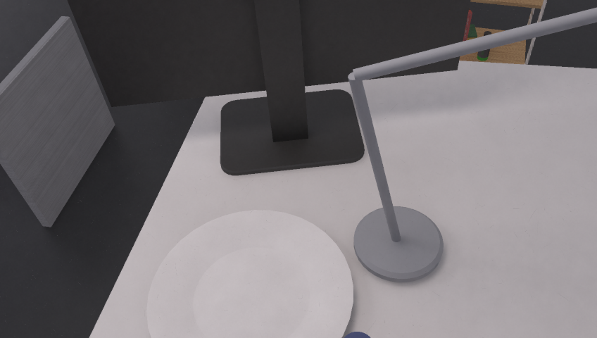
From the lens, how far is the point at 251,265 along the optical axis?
2.228ft

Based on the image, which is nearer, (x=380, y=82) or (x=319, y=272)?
(x=319, y=272)

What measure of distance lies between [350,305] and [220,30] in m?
0.389

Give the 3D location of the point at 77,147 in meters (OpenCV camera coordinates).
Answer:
(-0.776, -0.075, 1.862)

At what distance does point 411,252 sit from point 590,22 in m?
0.328

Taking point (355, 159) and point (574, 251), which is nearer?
point (574, 251)

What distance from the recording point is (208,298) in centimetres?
65.0

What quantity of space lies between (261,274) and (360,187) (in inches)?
7.68

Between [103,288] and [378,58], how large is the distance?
120.3 cm

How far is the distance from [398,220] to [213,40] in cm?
34.3

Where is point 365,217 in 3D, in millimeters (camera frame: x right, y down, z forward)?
(89, 64, 705)

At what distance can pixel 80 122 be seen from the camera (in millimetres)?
1869

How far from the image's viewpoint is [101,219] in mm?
1776

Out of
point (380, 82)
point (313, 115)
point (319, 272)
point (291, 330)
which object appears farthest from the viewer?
point (380, 82)

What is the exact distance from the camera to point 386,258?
25.88 inches

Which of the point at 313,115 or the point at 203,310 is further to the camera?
the point at 313,115

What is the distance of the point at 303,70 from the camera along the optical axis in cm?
73.1

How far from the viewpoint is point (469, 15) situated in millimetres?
2150

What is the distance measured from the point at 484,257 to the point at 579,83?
41.0cm

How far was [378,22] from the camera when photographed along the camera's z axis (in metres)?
0.716

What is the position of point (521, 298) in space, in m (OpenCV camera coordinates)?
(0.264, 0.153, 0.629)

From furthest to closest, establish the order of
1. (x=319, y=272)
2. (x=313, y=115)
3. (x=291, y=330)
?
1. (x=313, y=115)
2. (x=319, y=272)
3. (x=291, y=330)

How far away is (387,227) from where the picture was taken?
0.689 meters
